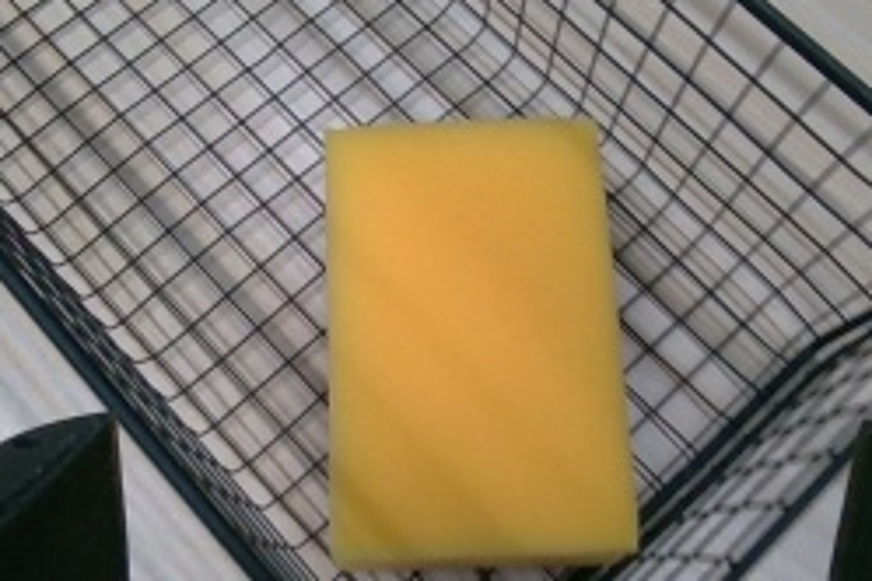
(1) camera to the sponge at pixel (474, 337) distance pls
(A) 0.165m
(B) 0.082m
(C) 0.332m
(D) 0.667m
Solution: (A)
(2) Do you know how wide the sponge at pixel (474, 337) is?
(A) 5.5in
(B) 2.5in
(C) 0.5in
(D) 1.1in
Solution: (B)
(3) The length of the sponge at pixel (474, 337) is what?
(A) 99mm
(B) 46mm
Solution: (A)
